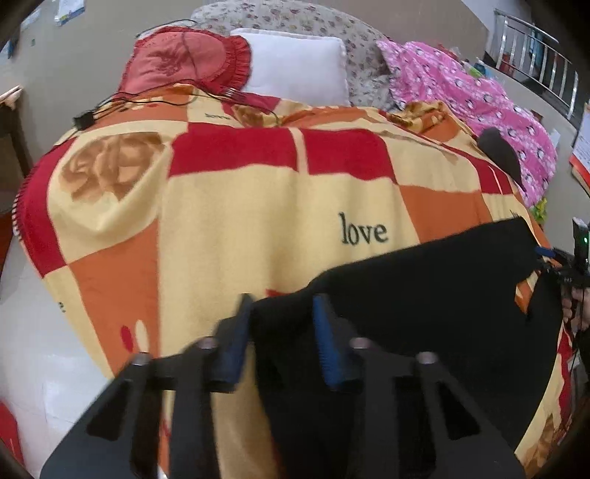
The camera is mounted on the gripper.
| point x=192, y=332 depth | 11.5 cm |
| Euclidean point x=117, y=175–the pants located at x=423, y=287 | 36.4 cm |
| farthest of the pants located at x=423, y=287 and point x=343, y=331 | the pants located at x=423, y=287 |
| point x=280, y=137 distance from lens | 20.2 cm |
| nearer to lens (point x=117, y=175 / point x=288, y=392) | point x=288, y=392 |
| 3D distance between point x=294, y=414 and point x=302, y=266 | 9.2 cm |
